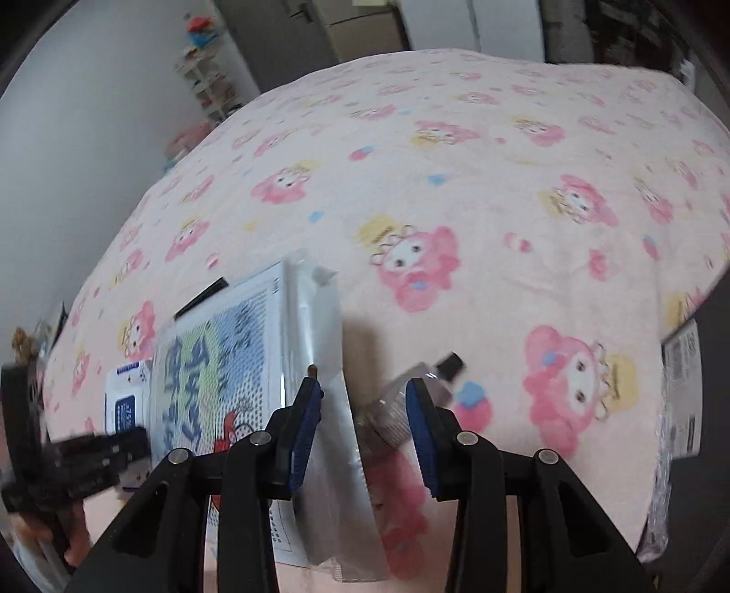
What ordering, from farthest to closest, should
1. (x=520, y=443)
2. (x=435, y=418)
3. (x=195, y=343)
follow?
(x=195, y=343)
(x=520, y=443)
(x=435, y=418)

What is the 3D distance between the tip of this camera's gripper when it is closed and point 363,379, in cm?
6.9

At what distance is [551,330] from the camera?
0.552 ft

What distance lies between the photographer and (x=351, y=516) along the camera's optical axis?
119 mm

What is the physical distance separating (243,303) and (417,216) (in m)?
0.177

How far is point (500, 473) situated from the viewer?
0.055 metres

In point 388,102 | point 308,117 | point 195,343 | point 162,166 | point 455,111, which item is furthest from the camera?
point 162,166

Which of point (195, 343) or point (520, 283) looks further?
point (520, 283)

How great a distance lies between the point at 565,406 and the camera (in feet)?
0.459

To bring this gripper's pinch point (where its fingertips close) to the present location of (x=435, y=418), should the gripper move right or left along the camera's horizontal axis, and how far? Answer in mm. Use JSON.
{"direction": "right", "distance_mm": 23}

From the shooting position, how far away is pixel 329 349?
0.134m

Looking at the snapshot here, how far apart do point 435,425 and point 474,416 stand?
0.330ft

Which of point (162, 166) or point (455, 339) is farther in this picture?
point (162, 166)

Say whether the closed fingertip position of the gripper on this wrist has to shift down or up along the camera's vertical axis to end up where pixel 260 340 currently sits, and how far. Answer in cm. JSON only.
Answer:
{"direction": "up", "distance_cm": 2.1}

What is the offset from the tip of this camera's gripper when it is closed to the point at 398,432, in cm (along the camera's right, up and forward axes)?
(2.3, -4.0, 3.8)

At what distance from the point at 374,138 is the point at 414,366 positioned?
320 millimetres

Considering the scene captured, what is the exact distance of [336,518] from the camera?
0.117 meters

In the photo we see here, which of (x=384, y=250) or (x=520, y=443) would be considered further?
(x=384, y=250)

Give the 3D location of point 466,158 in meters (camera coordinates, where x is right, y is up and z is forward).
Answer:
(0.124, 0.181, 0.278)

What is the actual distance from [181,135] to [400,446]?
7.383 ft

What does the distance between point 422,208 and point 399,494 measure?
244mm

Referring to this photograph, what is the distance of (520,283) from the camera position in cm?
19.4

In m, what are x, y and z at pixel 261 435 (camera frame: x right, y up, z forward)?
(-0.031, -0.038, 0.077)

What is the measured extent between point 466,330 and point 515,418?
0.236 feet

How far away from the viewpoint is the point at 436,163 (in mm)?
284

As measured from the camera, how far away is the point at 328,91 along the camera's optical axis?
0.567m

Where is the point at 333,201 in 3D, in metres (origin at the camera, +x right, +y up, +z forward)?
(-0.030, 0.124, 0.296)
